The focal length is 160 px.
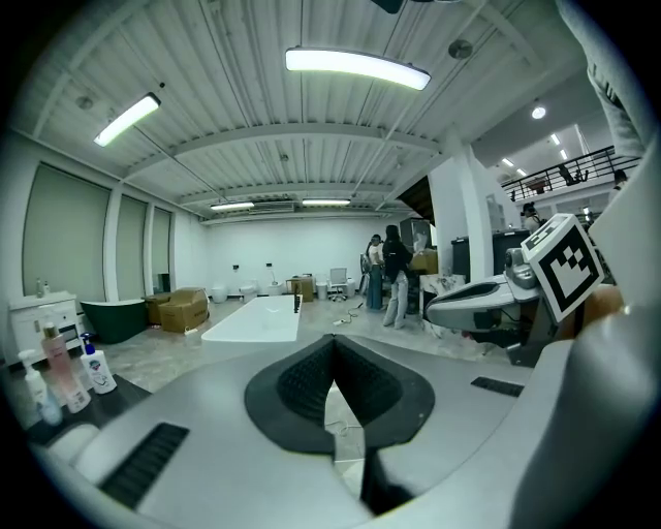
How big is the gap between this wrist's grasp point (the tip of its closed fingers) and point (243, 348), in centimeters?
116.0

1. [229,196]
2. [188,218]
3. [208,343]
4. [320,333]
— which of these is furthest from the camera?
[188,218]

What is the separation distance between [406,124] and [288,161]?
2050mm

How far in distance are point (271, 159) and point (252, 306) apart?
2487 mm

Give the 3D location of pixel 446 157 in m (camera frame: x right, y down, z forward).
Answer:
(1.891, -1.696, 1.962)

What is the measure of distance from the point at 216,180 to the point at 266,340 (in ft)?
11.72

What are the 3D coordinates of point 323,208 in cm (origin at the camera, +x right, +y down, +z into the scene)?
(-26.2, -172.0, 500.7)

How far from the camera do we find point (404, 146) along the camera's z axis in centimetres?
193.4

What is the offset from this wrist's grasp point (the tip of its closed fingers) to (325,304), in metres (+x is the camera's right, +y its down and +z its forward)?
(-0.161, 1.088, 3.873)

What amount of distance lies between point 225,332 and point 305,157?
2841mm

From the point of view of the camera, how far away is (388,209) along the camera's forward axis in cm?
489.3

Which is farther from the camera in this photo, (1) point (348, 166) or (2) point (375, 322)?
(1) point (348, 166)

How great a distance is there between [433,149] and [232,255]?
5.87 meters

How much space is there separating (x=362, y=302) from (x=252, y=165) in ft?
13.07

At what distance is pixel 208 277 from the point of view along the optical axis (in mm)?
4564

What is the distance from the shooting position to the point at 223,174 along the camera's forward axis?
2.59 m

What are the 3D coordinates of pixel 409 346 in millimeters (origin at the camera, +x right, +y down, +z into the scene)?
(959, 1067, 1680)

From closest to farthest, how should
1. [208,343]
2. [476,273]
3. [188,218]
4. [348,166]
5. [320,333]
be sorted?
[208,343] → [476,273] → [320,333] → [348,166] → [188,218]

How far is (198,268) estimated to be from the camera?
4.12 meters

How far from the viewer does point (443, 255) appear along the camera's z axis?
250.3cm

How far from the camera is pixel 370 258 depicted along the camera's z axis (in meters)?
3.29

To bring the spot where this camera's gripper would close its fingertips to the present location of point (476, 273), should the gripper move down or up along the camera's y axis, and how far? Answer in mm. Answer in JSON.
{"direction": "down", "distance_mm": 118}

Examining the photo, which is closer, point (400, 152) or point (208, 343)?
point (208, 343)

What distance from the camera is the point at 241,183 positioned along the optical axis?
308.7cm

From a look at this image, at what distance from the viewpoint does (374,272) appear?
10.553ft

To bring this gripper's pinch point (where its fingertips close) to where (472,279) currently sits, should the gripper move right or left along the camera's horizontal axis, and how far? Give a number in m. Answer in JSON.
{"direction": "right", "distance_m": 1.901}

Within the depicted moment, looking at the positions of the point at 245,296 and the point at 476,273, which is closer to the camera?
the point at 476,273
